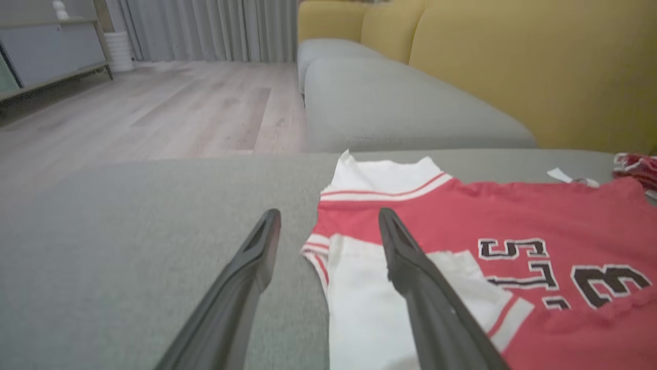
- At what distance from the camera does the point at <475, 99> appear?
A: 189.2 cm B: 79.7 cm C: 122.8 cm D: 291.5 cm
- B: 79.7 cm
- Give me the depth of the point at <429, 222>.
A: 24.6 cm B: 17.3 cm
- A: 24.6 cm
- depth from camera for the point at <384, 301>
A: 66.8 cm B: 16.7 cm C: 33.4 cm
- B: 16.7 cm
